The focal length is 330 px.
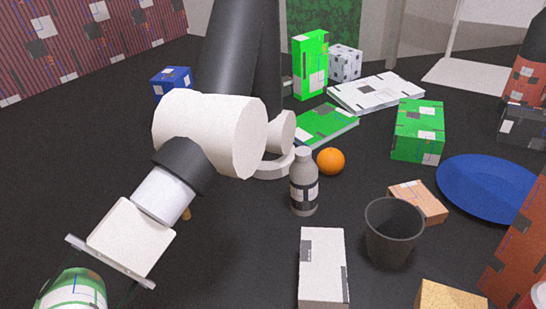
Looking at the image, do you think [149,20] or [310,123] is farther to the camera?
[149,20]

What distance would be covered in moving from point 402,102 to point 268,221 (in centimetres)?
45.5

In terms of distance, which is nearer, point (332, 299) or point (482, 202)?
point (332, 299)

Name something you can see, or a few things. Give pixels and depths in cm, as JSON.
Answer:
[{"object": "box", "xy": [420, 201], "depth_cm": 60.6}, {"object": "book", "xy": [322, 125], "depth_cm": 85.1}, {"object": "plate", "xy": [485, 185], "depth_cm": 65.9}]

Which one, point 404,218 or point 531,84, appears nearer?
point 404,218

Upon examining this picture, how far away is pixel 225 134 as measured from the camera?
0.338 metres

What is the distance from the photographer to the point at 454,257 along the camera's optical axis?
0.542 m

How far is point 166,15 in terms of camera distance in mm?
1488

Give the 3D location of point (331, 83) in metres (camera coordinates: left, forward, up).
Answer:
(-0.193, 1.074, 0.233)

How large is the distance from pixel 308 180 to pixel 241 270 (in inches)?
7.47

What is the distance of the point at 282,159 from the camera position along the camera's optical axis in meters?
0.724

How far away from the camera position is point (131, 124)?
95.8 centimetres

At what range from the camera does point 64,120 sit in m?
1.009

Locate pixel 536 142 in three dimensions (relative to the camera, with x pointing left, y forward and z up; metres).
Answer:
(-0.587, 0.730, 0.027)

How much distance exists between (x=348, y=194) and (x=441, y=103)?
0.349 meters

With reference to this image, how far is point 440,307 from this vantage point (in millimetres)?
420

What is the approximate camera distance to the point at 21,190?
29.82 inches

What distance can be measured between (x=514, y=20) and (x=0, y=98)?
2314mm
